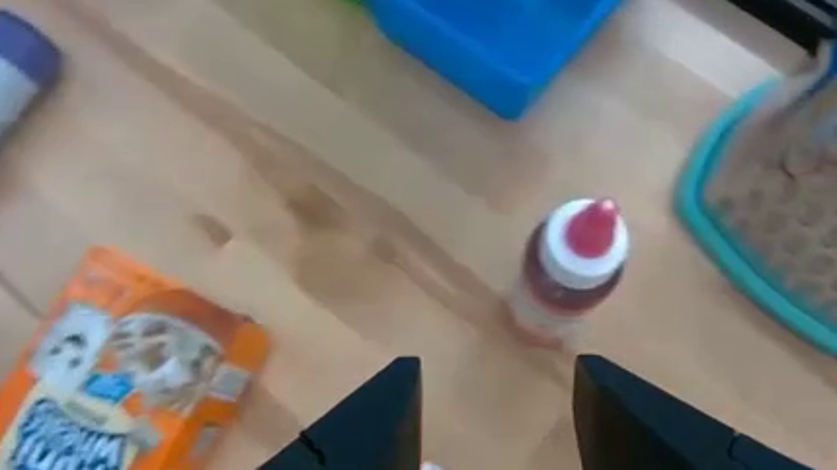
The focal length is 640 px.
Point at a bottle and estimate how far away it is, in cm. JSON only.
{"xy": [578, 242], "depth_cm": 20.0}
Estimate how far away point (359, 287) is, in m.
0.297
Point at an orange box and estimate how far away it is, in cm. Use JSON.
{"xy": [118, 398], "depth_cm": 23.9}
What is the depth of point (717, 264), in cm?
30.0
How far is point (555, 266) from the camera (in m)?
0.206
